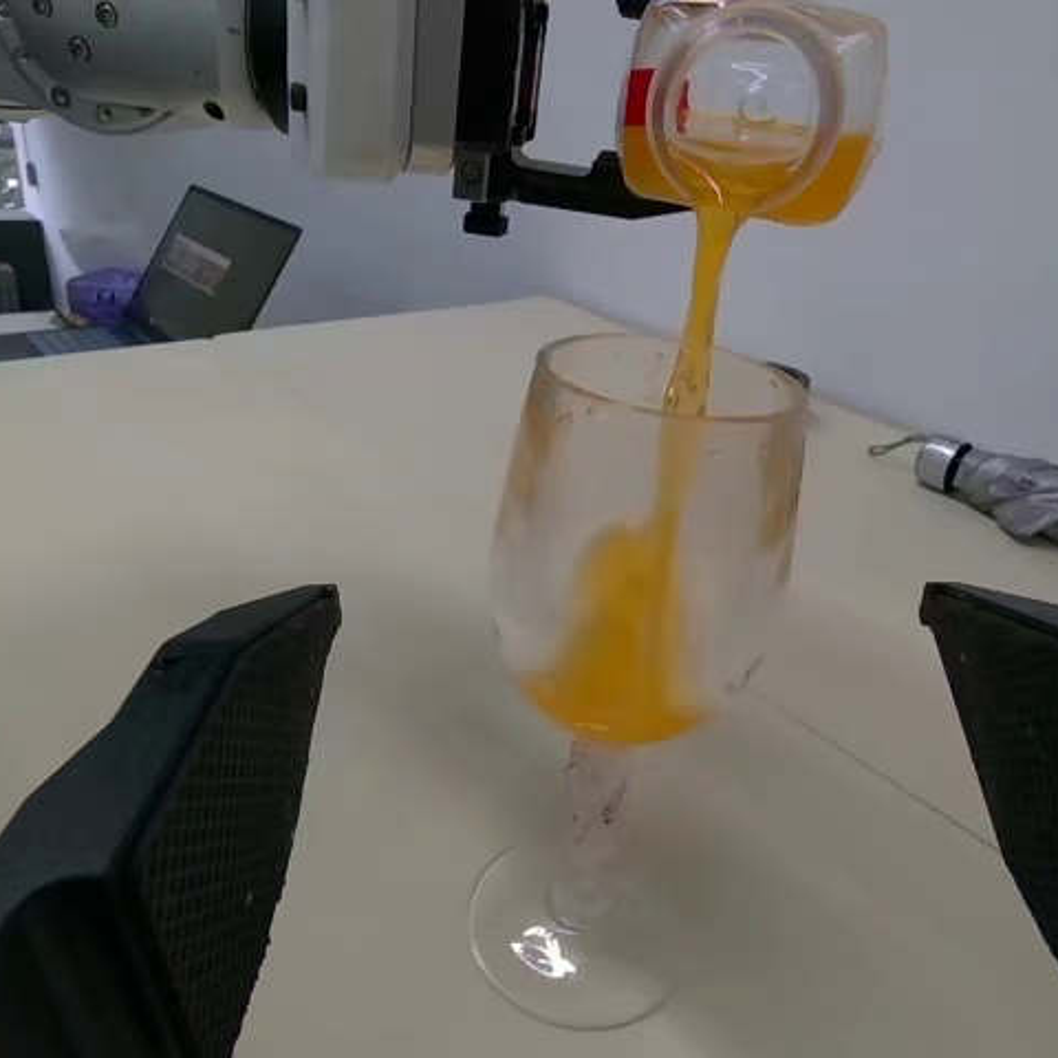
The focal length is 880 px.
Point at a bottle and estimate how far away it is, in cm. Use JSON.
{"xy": [754, 98], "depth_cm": 18.4}
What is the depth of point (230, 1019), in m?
0.07
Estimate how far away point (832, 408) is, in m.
0.74
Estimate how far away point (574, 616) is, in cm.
20.5
